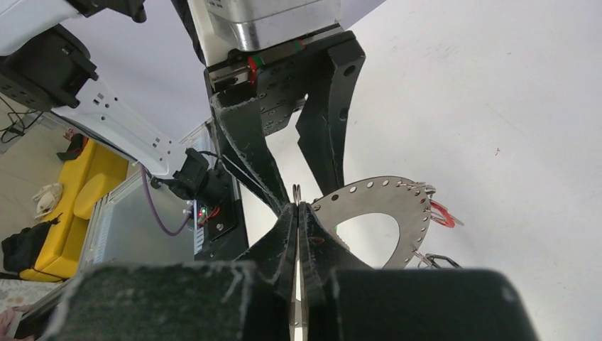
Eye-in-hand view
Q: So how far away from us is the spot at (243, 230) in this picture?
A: It's 57.9 cm away.
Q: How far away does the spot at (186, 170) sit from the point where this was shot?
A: 61.6 cm from the camera.
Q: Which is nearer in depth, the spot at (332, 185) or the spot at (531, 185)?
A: Looks like the spot at (332, 185).
